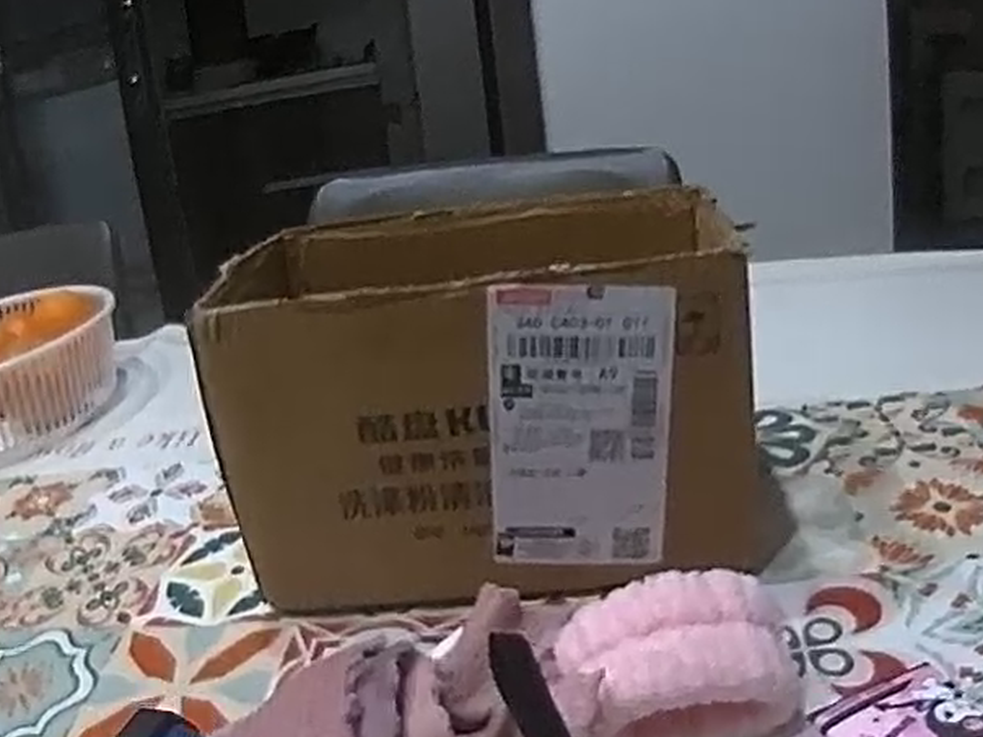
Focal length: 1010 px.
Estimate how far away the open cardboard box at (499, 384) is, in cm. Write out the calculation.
Actual size ≈ 23.1 cm
Edge pixels: (205, 412), (750, 361)
Size in pixels = √((750 − 205)² + (412 − 361)²) = 547 px
Depth = focal length × actual size ÷ size in pixels = 1010 × 23.1 ÷ 547 = 42.7 cm
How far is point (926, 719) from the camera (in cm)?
31.6
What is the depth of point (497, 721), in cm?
32.2
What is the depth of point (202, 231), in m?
3.561
